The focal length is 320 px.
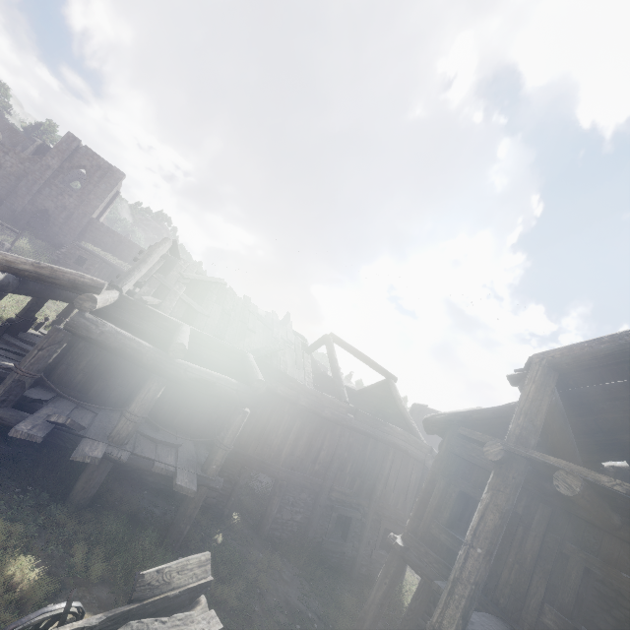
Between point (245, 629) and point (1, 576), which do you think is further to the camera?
point (245, 629)

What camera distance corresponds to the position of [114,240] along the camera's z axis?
116 feet

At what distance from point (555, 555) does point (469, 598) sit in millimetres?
2665

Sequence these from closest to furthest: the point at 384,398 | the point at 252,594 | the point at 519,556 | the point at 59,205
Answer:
the point at 519,556, the point at 252,594, the point at 384,398, the point at 59,205

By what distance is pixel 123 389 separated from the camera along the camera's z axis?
9141mm

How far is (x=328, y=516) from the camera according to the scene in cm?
1170

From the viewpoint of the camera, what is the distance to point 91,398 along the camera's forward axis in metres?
8.73

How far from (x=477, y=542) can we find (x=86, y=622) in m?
5.16

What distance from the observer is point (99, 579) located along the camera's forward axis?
215 inches

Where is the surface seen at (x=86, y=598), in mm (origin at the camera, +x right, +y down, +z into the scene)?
(-3562, 4420, 4902)

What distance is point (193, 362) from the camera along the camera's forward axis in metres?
9.98

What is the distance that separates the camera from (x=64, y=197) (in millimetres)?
32688

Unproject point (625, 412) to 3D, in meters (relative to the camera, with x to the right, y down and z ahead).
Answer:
(6.19, 1.95, 6.27)

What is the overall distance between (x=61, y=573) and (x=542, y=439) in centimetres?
871

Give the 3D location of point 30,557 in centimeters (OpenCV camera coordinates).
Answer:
(-415, 353, 459)

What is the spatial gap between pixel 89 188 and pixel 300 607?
134ft

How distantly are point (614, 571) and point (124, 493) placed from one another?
1026 cm

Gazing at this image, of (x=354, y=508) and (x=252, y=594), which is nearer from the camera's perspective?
(x=252, y=594)

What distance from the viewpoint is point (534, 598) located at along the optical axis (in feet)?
18.9

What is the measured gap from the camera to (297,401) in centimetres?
1139

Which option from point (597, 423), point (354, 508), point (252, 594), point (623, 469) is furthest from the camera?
point (354, 508)

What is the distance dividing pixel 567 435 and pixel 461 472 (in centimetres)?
281
